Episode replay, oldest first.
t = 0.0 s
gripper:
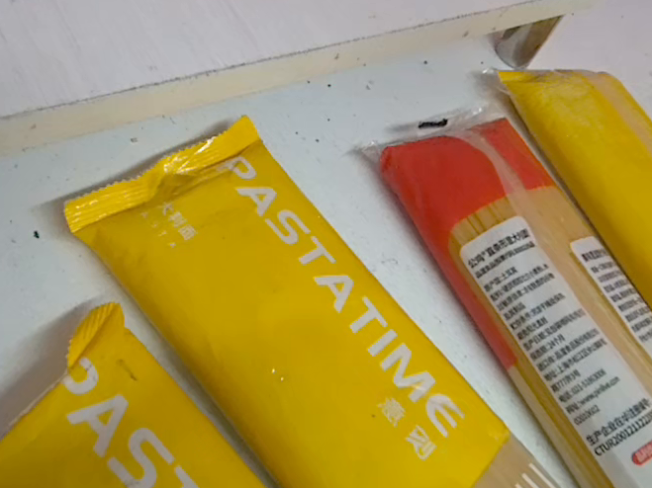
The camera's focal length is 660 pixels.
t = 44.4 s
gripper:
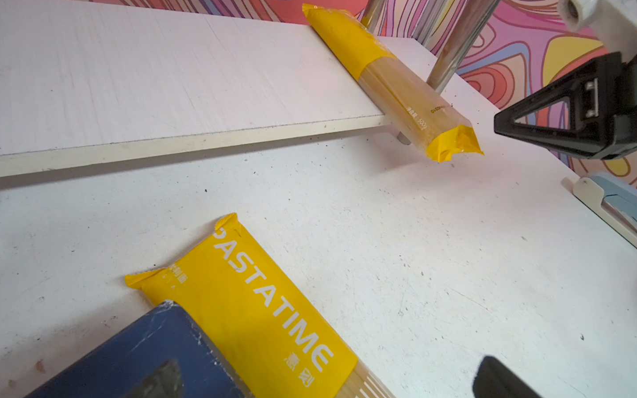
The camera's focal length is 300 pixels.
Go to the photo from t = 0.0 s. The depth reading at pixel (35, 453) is 7.2 in.
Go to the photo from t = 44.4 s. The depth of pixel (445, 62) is 14.6 in.
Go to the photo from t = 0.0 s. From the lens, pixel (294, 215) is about 10.3 in away.
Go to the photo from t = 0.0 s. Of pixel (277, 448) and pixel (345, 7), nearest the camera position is pixel (277, 448).
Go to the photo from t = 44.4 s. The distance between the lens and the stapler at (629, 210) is 18.3 in.
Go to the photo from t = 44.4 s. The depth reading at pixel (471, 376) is 9.7 in.
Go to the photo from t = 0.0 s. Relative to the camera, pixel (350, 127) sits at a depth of 13.1 in.
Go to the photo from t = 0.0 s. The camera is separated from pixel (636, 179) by 13.8 in.
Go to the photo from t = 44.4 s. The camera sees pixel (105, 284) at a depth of 8.4 in.
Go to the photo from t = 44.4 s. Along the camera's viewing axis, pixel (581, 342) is 12.2 in out.
